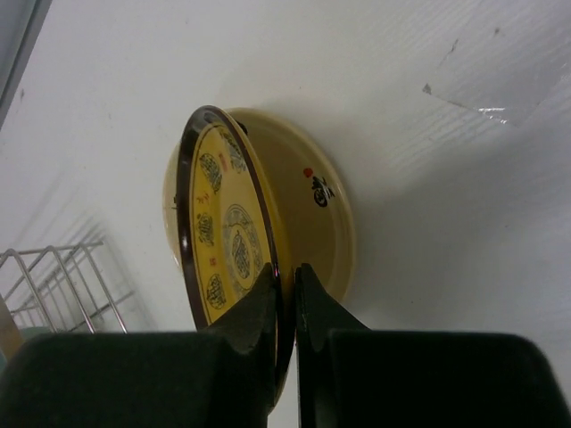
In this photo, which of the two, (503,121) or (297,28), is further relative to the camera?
(297,28)

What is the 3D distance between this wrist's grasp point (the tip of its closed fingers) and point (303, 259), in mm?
48

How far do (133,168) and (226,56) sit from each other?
0.13 m

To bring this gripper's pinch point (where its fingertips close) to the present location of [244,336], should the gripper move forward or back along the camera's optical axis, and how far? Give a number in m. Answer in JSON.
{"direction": "back", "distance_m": 0.073}

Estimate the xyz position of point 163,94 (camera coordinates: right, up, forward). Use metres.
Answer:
(-0.092, 0.088, 0.253)

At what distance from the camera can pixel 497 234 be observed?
0.16 metres

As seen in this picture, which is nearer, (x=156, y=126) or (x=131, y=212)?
(x=156, y=126)

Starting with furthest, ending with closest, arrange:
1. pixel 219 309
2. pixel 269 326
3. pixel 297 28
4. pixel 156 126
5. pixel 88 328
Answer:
pixel 88 328, pixel 156 126, pixel 219 309, pixel 297 28, pixel 269 326

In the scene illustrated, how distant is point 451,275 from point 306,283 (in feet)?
0.31

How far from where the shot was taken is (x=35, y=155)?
0.38 metres

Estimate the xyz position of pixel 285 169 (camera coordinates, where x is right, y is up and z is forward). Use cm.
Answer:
(-0.3, 2.6, 19.4)

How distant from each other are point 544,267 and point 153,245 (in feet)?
0.90

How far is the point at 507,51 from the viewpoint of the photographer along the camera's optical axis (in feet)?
0.46

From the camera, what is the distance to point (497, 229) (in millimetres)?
157

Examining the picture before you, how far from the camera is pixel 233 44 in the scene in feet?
0.69

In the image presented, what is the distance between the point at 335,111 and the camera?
0.609 ft

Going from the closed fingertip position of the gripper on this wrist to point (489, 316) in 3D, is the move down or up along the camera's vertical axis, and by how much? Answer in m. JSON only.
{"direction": "down", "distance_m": 0.025}

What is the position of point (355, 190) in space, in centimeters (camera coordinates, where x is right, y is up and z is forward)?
(3.5, 1.4, 19.0)

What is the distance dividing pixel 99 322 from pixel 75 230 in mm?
106

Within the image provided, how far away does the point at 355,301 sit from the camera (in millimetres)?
206

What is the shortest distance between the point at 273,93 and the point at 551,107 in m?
0.13

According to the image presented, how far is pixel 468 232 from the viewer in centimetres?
16.4

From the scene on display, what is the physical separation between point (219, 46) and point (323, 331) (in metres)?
0.20

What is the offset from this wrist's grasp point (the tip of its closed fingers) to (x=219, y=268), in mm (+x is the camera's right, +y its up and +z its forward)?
(-40, -8, 62)

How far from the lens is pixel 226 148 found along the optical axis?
6.89 inches

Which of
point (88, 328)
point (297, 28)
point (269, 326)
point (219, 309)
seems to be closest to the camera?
point (269, 326)

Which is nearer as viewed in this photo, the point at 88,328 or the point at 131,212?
the point at 131,212
